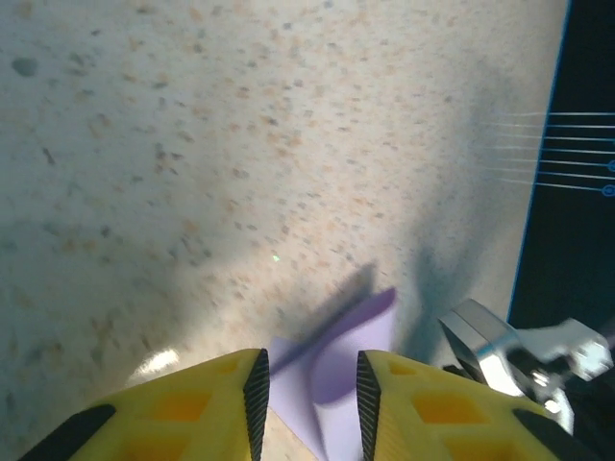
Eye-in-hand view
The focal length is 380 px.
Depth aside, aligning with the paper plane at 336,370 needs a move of nine millimetres to the right and thirty-eight millimetres down.
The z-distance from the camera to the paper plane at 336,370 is one hundred forty millimetres.
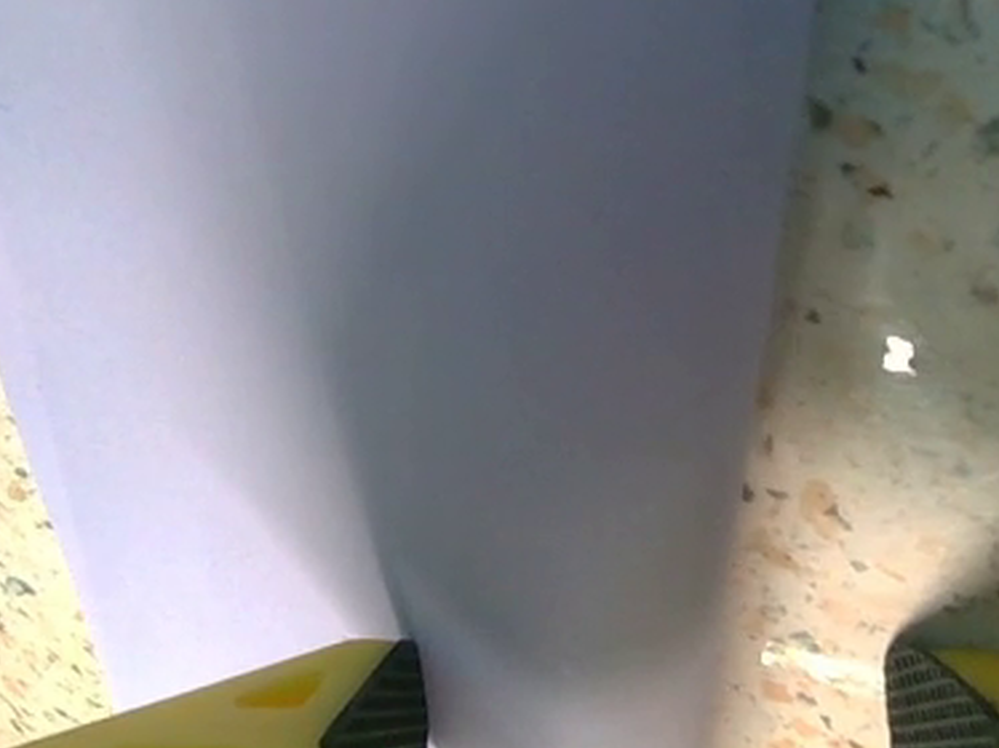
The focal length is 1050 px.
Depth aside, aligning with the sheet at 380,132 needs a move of twenty-three millimetres to the left and forty-seven millimetres up.
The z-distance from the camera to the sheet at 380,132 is eighty-three millimetres.
